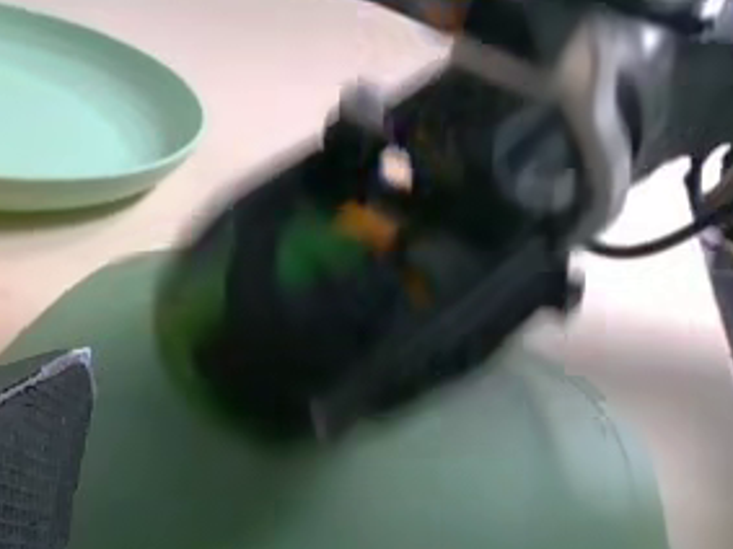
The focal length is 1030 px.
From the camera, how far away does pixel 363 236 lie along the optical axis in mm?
255

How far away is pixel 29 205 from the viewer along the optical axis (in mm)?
383

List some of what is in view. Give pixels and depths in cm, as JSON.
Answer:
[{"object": "ball", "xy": [273, 309], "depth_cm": 23.1}]

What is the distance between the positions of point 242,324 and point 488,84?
9.1cm

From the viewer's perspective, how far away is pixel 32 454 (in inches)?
3.33

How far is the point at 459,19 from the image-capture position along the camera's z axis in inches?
9.62

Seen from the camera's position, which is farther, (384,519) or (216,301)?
(384,519)

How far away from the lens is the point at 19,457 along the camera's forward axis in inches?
3.24

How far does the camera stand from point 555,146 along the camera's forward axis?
0.848 ft

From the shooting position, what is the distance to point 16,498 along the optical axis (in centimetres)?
8.1

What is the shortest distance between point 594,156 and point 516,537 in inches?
4.68

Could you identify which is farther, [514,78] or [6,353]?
[6,353]

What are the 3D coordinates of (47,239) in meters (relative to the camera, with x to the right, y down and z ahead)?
(-0.120, -0.013, 0.383)

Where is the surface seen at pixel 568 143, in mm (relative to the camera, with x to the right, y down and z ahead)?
(51, -33, 259)

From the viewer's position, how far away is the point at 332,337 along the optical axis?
0.229 m

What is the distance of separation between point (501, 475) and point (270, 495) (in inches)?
3.20

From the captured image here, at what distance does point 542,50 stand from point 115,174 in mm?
211
